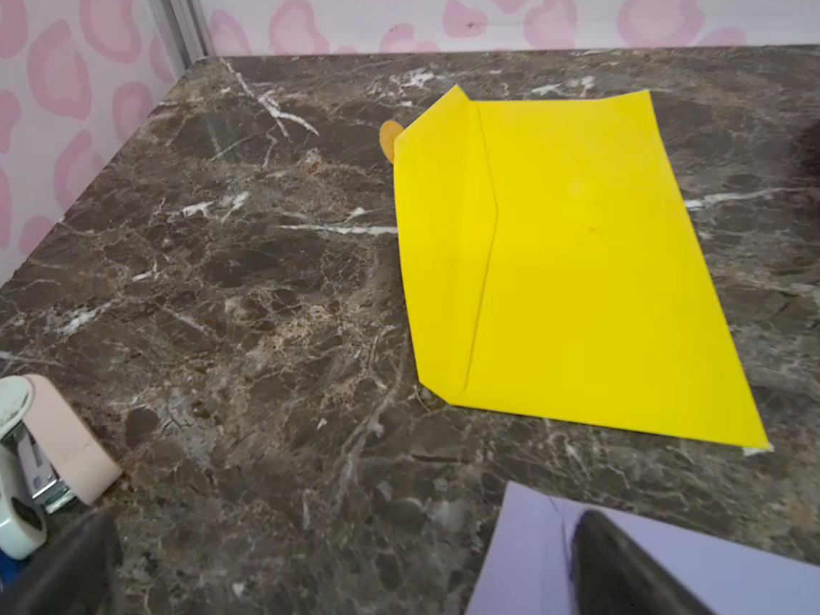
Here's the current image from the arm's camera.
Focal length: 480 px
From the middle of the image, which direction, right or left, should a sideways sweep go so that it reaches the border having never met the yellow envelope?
left
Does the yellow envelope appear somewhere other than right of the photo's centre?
no
